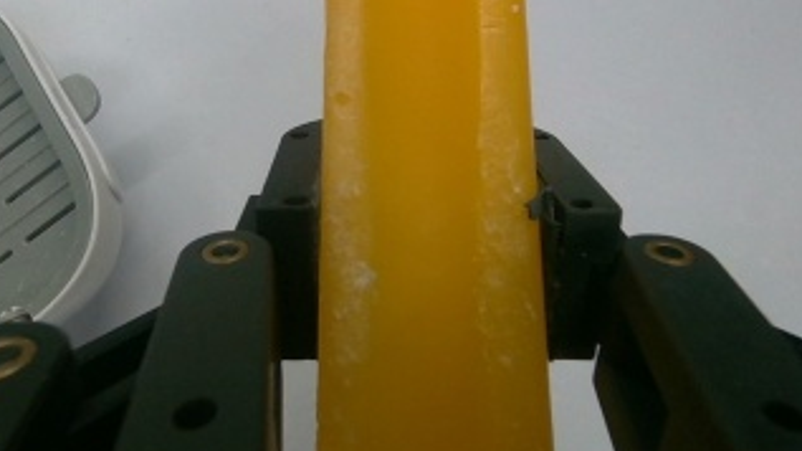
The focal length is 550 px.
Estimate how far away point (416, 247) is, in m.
0.079
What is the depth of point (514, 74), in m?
0.085
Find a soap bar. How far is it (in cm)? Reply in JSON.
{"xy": [433, 416], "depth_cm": 7.4}
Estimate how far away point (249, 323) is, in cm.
6.2
